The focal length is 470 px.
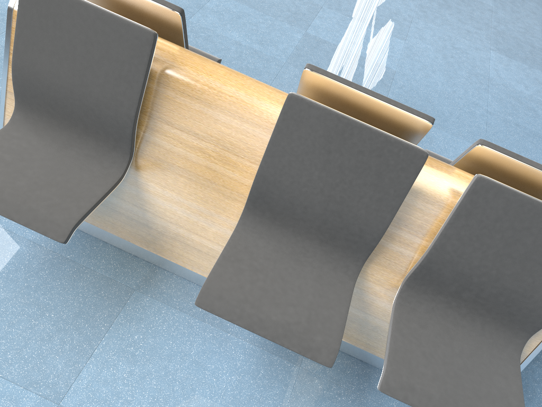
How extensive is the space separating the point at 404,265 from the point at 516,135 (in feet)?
7.15

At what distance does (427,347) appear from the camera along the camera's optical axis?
5.33 ft

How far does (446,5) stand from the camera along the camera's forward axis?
4.52 meters

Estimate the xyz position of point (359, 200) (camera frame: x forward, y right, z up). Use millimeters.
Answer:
(1592, 299, 12)

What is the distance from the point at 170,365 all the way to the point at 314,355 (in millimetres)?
586

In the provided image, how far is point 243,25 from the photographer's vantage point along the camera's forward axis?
11.1 ft

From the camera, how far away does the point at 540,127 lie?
11.5 ft

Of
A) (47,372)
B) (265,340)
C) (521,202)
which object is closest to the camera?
(521,202)

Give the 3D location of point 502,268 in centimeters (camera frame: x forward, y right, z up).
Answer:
(158, 78, -22)

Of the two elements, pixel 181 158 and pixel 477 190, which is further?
pixel 181 158

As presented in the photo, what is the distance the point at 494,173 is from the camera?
5.61ft

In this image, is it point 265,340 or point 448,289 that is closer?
point 448,289

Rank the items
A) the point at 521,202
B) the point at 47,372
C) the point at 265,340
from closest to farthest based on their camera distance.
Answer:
1. the point at 521,202
2. the point at 47,372
3. the point at 265,340

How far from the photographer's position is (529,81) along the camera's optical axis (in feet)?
12.9

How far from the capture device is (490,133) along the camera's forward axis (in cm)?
330

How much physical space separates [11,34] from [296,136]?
112 cm

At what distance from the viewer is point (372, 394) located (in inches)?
74.2

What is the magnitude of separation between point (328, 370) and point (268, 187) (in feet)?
2.66

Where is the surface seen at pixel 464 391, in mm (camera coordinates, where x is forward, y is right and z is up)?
(1538, 636, -617)

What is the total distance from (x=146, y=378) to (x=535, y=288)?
1394 mm

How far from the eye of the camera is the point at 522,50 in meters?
4.30

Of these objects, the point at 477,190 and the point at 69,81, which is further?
the point at 69,81

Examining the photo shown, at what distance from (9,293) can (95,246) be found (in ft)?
1.19
